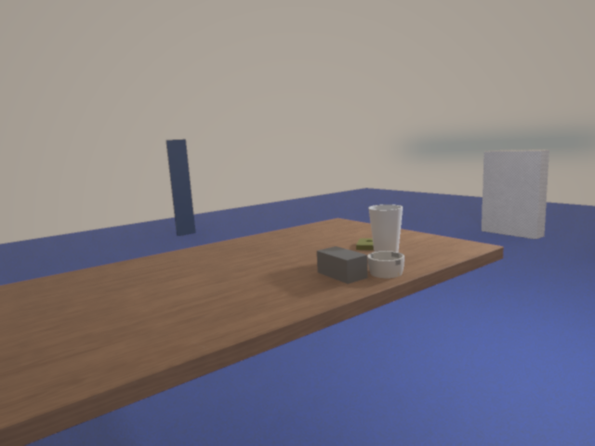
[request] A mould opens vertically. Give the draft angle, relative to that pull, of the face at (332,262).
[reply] About 0°.
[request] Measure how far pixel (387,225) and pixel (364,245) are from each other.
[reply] About 11.1 centimeters.
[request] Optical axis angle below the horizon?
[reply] About 11°.
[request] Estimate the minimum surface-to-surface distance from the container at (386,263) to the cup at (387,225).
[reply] About 6.2 centimeters.
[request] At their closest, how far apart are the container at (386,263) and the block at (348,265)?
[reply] About 1.1 centimeters.
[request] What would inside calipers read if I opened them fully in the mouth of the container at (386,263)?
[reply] About 6.1 centimeters.
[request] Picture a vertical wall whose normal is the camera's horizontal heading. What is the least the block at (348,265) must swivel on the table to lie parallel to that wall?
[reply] About 56°.
